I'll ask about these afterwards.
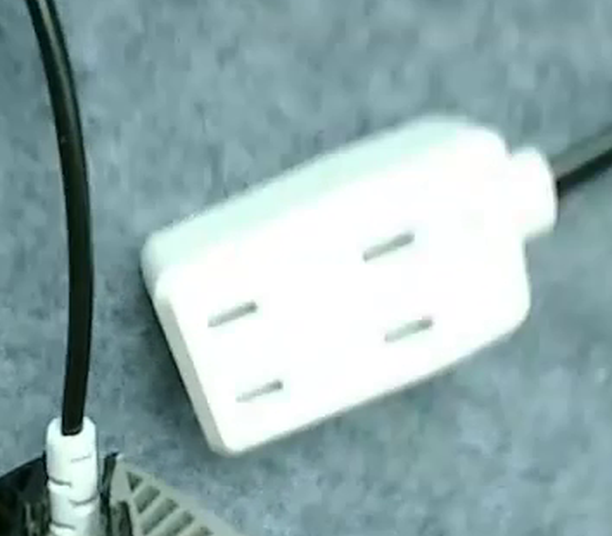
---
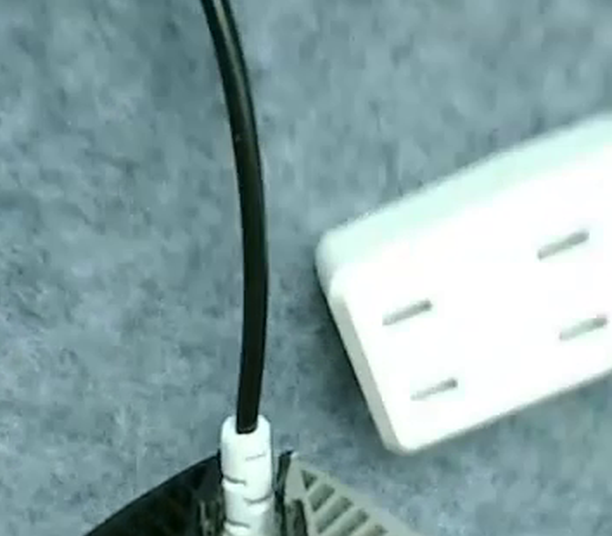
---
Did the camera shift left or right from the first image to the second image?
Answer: left
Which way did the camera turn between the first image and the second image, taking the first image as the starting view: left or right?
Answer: left
